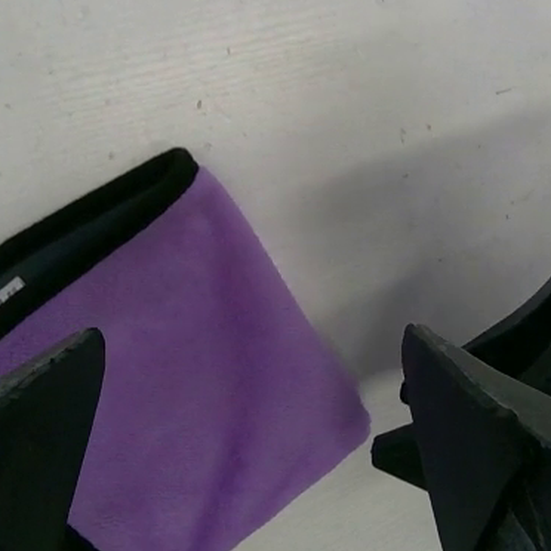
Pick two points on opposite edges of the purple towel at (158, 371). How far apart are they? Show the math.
Real size ~ 14.2 cm
Endpoints: (78, 276), (276, 512)
Size in pixels = sqrt((276 - 78)**2 + (512 - 276)**2) = 308 px
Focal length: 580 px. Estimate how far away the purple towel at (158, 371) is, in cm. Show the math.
Distance = focal length * real size / size in pixels = 580 * 14.2 / 308 = 26.7 cm
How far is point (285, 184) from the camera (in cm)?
27.1
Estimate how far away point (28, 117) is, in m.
0.23
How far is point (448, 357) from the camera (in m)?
0.12
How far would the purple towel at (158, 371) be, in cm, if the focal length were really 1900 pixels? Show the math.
Distance = focal length * real size / size in pixels = 1900 * 14.2 / 308 = 87.6 cm
